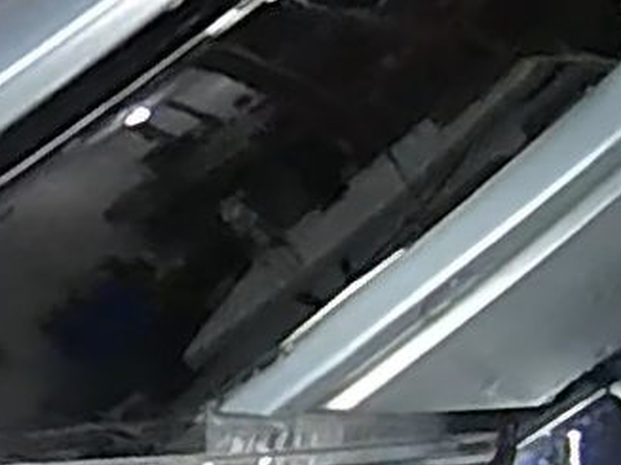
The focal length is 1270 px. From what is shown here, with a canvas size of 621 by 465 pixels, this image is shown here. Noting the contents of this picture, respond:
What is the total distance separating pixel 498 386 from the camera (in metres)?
0.238

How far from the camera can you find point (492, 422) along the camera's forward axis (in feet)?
0.799

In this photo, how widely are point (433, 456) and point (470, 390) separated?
1.4cm

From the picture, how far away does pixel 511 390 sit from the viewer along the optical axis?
0.785 ft

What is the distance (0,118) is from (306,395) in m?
0.072

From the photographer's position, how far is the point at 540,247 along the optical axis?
22.7 centimetres

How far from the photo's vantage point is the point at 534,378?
24.2 cm

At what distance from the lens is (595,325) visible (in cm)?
24.7

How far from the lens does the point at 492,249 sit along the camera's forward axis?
8.72 inches

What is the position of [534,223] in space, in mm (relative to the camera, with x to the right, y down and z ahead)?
(40, -2, 225)

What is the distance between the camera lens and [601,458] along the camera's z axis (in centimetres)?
24.7

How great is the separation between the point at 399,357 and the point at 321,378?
0.59 inches

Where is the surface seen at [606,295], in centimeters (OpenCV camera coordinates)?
(5.9, 1.2, 24.7)

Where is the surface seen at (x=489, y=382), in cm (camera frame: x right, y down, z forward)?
(3.3, 2.8, 23.5)

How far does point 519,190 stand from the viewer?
222 mm
